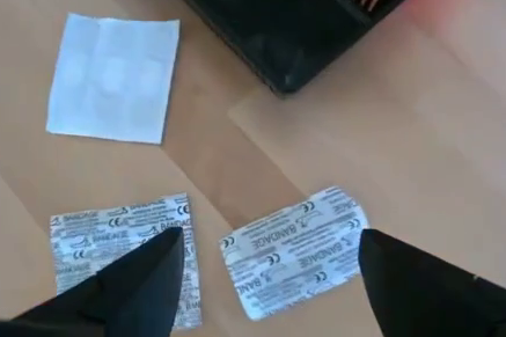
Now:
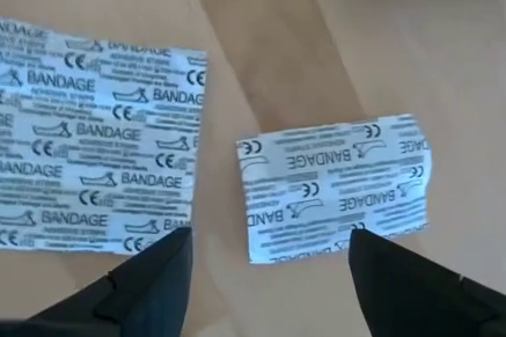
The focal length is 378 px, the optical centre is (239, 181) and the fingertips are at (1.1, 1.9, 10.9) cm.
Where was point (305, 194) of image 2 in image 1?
[271, 263]
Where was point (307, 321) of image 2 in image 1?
out of view
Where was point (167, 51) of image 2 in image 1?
[162, 200]
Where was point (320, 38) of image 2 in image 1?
[259, 159]
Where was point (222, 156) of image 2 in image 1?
[212, 254]
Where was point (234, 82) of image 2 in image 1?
[208, 204]
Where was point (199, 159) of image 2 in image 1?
[197, 259]
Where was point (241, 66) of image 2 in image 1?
[210, 193]
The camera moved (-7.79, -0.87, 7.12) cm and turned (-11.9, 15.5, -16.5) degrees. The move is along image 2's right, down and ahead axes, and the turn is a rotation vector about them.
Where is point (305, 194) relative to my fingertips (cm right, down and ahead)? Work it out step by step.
In image 1: (271, 263)
Lens distortion: small
Corrected for the turn = (271, 263) rotated by (11.9, -15.5, 16.5) degrees = (156, 176)
Shift in x = 156 - 305 = -149 px
Pixels from centre = 156 - 239 = -83 px
Depth = (focal length * move right - pixels from centre * move ahead) / shift = (378 * (-7.79) - (-83) * 7.12) / (-149) = (-2944.62 - (-590.96)) / (-149) = -2353.66 / (-149) = 15.8 cm
Right of the camera = (x - centre x) * depth / focal length = (305 - 239) * 15.8 / 378 = 2.8 cm
Down from the camera = (y - centre y) * depth / focal length = (194 - 181) * 15.8 / 378 = 0.5 cm
Offset = (right, down, depth) - fingertips = (2.8, 0.5, 15.8) - (1.1, 1.9, 10.9) = (1.7, -1.4, 4.9) cm
If I closed now, would that point be between the fingertips? no
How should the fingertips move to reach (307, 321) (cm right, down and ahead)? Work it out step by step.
In image 1: out of view, so can't triangulate
Depth by eye: about 16.6 cm
Right of the camera = (x - centre x) * depth / focal length = (307 - 239) * 16.6 / 378 = 3.0 cm
Down from the camera = (y - centre y) * depth / focal length = (321 - 181) * 16.6 / 378 = 6.1 cm
Offset = (right, down, depth) - fingertips = (3.0, 6.1, 16.6) - (1.1, 1.9, 10.9) = (1.9, 4.2, 5.7) cm
If I closed now, would that point be between the fingertips? no
